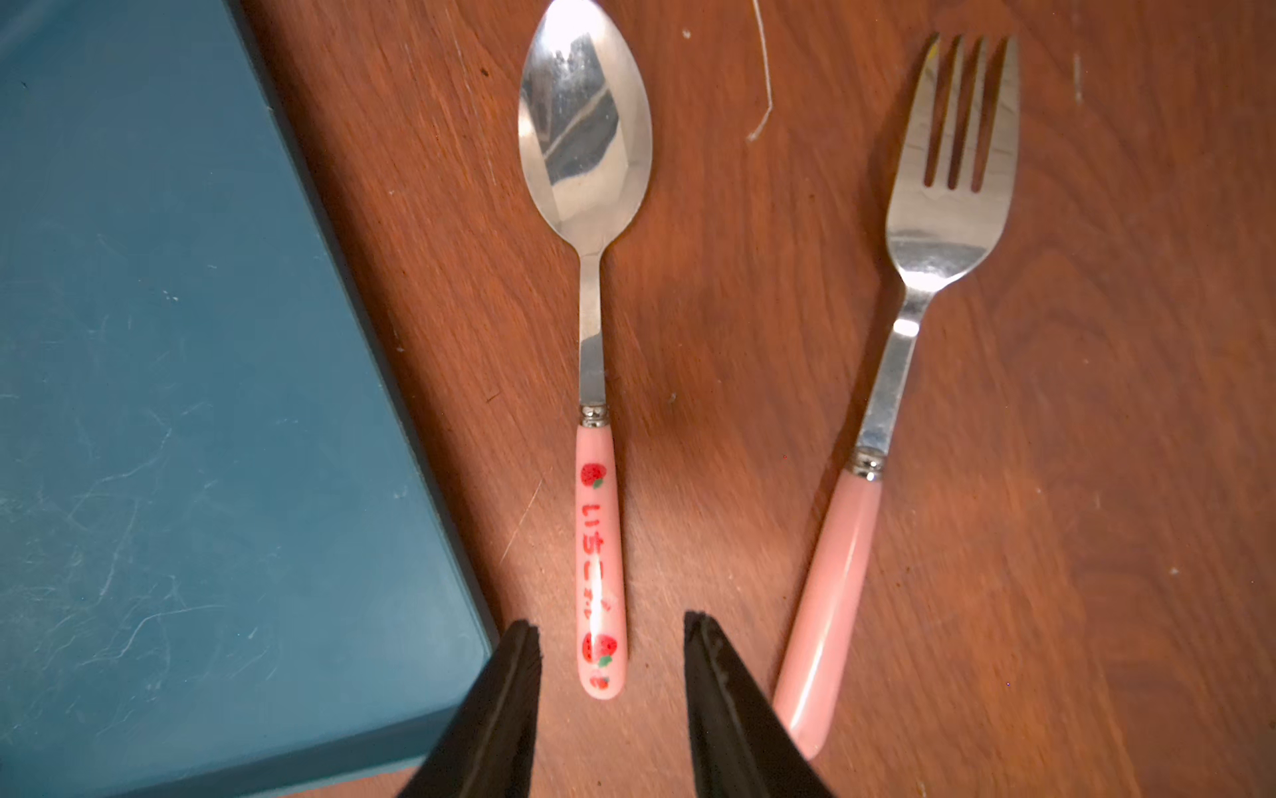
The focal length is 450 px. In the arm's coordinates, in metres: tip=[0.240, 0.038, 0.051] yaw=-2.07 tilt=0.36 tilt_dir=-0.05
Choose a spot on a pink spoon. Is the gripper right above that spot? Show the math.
Pink spoon: pixel (594, 345)
Spot straight below the gripper: (642, 552)
Gap right in the picture ≈ -0.013 m
Gap up in the picture ≈ 0.058 m
Picture right, in the arm's axes = (cos(yaw), sin(yaw)) = (cos(-2.07), sin(-2.07)) = (-0.479, -0.878)
Picture up, in the arm's axes = (-sin(yaw), cos(yaw)) = (0.878, -0.479)
Move = gap right * picture right + gap up * picture up = -0.013 * (-0.479, -0.878) + 0.058 * (0.878, -0.479) = (0.057, -0.016) m
Goal = tip + move = (0.240, 0.038) + (0.057, -0.016) = (0.297, 0.022) m
Distance to move = sqrt(0.057^2 + (-0.016)^2) = 0.059 m
Lined up (within 0.02 m)? 0.059 >= 0.02, so no
